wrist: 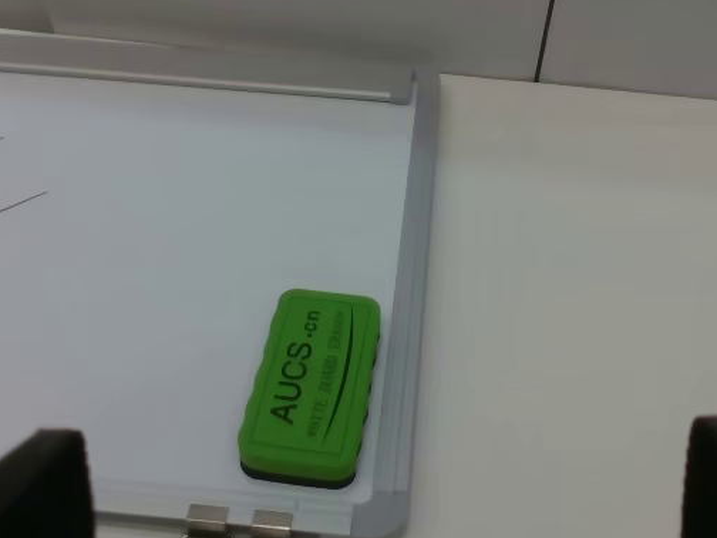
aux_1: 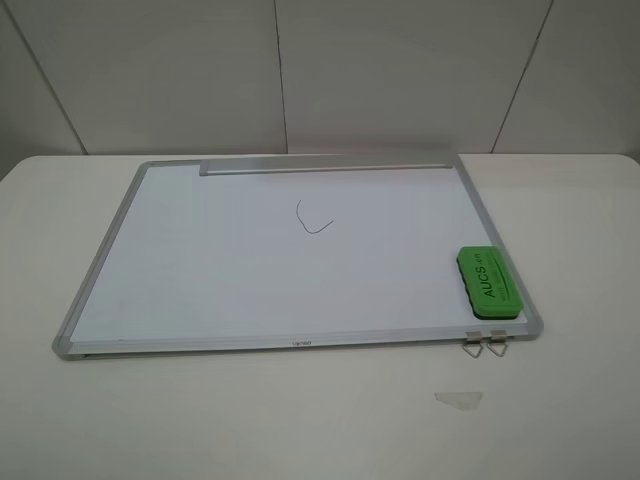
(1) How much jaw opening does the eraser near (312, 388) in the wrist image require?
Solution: ~2.3 inches
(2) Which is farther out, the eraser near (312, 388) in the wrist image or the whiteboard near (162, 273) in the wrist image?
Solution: The whiteboard
